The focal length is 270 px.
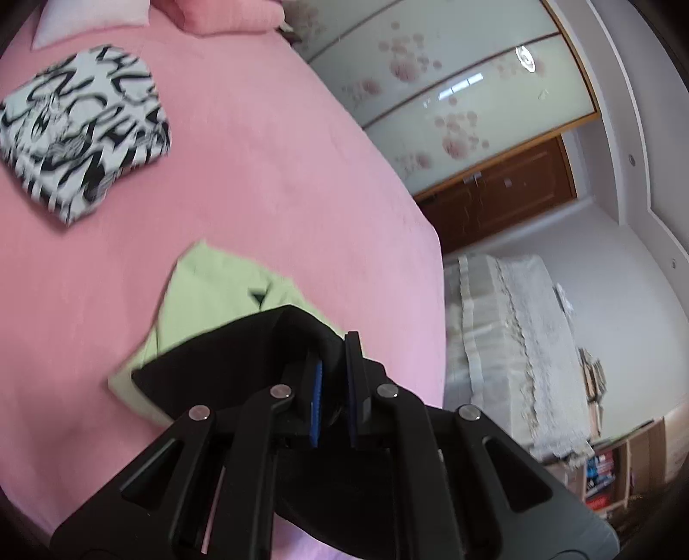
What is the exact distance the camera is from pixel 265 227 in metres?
0.453

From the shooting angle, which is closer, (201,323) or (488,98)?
(201,323)

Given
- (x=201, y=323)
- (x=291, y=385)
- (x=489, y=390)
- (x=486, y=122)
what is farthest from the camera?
(x=486, y=122)

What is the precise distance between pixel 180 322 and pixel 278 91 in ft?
2.439

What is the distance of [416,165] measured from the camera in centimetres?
210.4

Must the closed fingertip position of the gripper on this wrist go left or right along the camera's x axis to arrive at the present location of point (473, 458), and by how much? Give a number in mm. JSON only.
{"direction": "right", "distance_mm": 34}

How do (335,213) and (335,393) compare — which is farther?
(335,213)

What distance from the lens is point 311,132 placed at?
73.2cm

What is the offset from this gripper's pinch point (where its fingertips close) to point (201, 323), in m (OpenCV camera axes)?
(-0.165, 0.027, 0.157)

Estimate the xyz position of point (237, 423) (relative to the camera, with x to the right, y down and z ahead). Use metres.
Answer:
(-0.031, 0.046, 0.067)

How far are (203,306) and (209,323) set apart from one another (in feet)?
0.074

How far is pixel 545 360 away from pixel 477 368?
0.471m

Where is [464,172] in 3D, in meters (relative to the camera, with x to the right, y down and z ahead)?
(1.119, -0.881, 2.026)

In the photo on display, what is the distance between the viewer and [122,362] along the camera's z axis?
203mm

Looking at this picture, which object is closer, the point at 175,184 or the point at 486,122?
the point at 175,184

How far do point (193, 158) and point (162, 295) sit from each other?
23.8cm

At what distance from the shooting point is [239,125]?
0.485 metres

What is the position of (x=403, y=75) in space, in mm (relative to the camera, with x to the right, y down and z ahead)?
(508, -1509, 1567)

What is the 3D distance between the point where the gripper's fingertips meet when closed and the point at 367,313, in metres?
0.492

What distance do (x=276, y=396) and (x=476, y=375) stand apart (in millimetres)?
1565

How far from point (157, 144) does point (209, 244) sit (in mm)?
172

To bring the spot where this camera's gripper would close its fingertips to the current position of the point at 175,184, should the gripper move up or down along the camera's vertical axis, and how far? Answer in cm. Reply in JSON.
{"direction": "up", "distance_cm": 16.6}

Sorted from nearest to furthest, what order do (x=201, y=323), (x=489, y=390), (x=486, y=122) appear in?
(x=201, y=323) < (x=489, y=390) < (x=486, y=122)

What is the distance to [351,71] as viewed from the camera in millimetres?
1639

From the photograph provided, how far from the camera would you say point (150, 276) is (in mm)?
264

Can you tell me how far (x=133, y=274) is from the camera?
0.246 m

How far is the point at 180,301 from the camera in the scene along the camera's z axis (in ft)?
0.914
